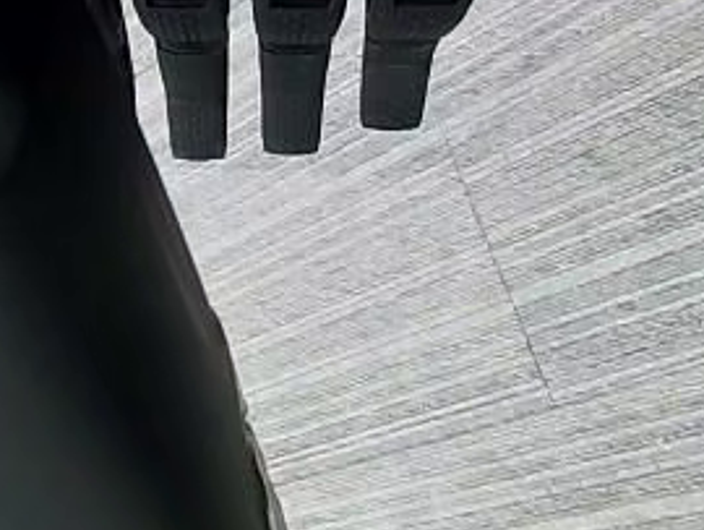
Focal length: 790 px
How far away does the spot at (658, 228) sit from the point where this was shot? 0.624 m or so.
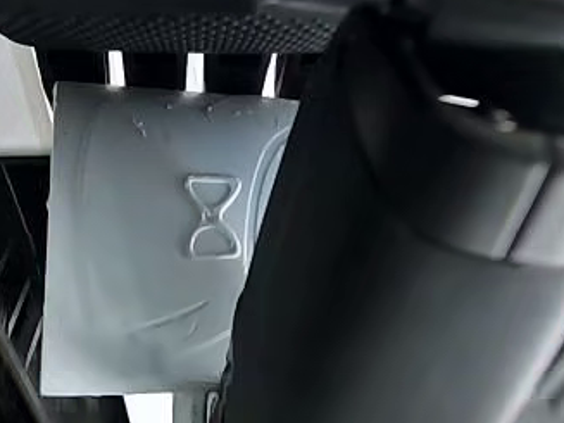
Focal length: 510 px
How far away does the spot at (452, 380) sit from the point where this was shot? 0.059 m or so.
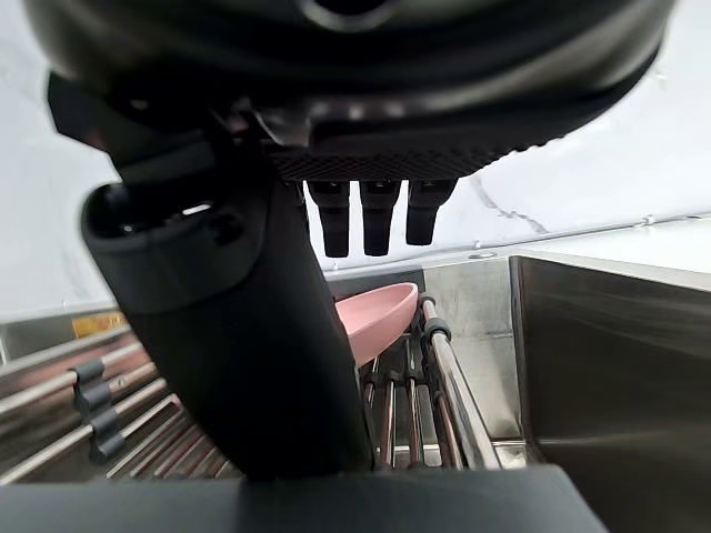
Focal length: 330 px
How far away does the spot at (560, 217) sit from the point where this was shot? 0.448 m or so.
